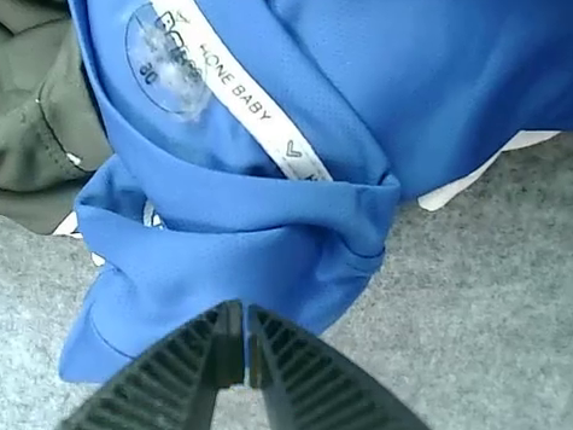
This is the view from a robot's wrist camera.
**From where this photo was taken, how far away is the spot at 326,395, in millimeters?**
Depth: 95 mm.

**How far are the spot at 378,179 and the blue shirt near 433,54 from each other, in millimeters?**
About 35 mm.

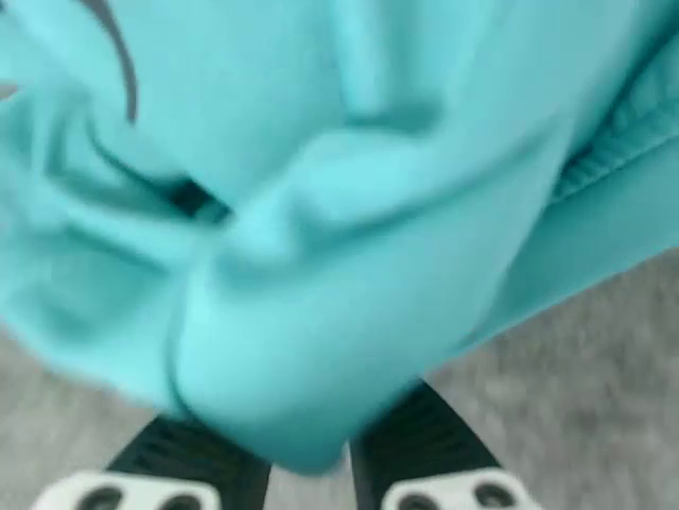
**From where this photo was taken, how far away is the spot at 573,308, in millimeters?**
Depth: 140 mm.

**How far are the spot at 573,308 and the spot at 240,491 from each other, in millimeters?**
About 106 mm.

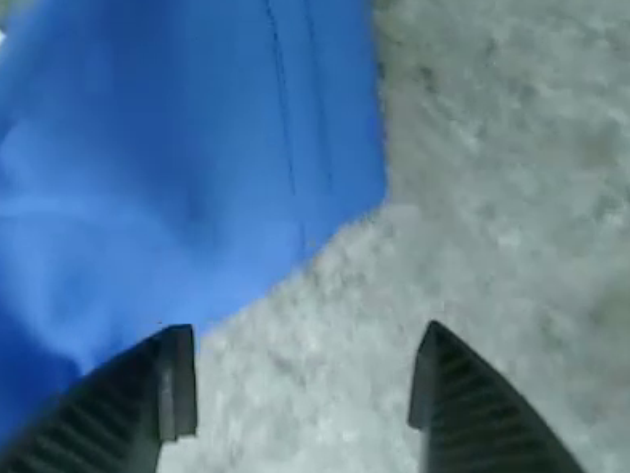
**From where this photo was taken, how far away is the spot at 286,282, in millimeters?**
Depth: 159 mm.

**How far are the spot at 132,337 and the spot at 10,215 from each other, in millimeters?**
About 36 mm.

